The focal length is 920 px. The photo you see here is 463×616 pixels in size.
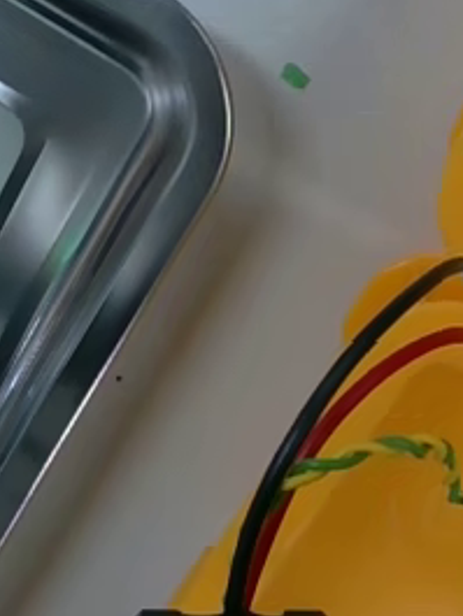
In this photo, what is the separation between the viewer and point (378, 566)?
0.304m

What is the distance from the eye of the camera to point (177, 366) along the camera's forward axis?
29.5 centimetres

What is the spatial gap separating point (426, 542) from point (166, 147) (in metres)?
0.148

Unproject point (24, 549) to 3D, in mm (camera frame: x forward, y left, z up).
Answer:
(326, 71, -82)

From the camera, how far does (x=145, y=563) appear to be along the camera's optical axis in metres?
0.321

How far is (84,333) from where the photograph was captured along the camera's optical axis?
26.7 centimetres

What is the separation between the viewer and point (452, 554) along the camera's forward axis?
29.8cm

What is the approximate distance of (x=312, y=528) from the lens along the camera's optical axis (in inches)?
11.98

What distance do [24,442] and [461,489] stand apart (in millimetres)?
133

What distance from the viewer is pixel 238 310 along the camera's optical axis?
28.5 centimetres

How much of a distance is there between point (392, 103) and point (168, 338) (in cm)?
10.0

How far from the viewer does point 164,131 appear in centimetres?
26.3

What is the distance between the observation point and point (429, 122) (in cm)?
25.7

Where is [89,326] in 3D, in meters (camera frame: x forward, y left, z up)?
(0.266, 0.040, -0.005)

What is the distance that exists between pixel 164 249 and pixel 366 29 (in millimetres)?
84

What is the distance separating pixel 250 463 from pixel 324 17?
0.142 m

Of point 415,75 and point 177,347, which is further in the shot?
point 177,347

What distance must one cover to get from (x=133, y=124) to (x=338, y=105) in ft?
0.198

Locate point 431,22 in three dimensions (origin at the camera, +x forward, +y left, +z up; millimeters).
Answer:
(248, -56, 80)
